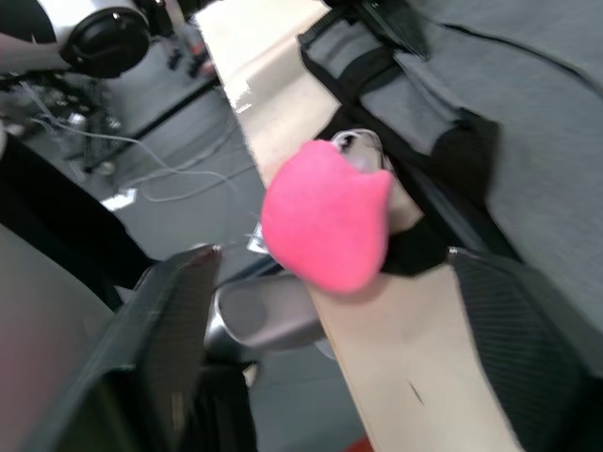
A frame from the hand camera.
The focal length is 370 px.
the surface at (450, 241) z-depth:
21.3 cm
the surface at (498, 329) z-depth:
7.9 cm
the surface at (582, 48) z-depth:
19.8 cm
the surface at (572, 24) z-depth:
20.9 cm
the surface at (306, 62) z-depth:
34.7 cm
